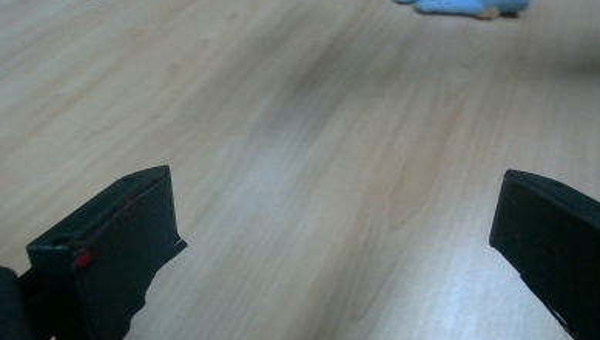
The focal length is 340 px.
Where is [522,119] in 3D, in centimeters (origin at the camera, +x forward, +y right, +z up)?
(25.6, 17.2, 3.9)

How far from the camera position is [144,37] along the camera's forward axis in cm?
32.0

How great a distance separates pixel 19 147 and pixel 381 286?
0.891 feet

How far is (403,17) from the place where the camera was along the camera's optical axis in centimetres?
33.4

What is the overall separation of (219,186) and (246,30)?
0.177 m

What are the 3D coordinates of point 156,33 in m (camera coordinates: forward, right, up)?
(0.324, -0.139, 0.132)

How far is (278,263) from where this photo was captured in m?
0.194

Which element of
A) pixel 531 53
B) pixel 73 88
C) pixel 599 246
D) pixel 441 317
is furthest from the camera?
pixel 531 53

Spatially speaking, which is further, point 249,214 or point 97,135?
point 97,135

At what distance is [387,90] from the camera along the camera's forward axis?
0.275 meters

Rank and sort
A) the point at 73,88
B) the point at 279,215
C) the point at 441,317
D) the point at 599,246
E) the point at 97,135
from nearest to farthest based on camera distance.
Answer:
the point at 599,246, the point at 441,317, the point at 279,215, the point at 97,135, the point at 73,88

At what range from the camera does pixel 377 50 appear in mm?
305

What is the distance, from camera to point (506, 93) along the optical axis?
0.271 meters

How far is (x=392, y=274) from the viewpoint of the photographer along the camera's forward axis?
190 mm

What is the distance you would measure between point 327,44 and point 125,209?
0.923ft

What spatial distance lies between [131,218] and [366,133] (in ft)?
0.668

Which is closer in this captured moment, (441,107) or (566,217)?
(566,217)

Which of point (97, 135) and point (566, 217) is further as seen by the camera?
point (97, 135)

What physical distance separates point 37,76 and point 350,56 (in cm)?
27.5

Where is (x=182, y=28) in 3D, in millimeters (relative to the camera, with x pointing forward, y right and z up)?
(328, -115, 138)

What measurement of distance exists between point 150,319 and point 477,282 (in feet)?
0.593

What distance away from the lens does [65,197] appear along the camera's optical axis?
0.221 metres

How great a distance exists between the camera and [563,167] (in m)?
0.230
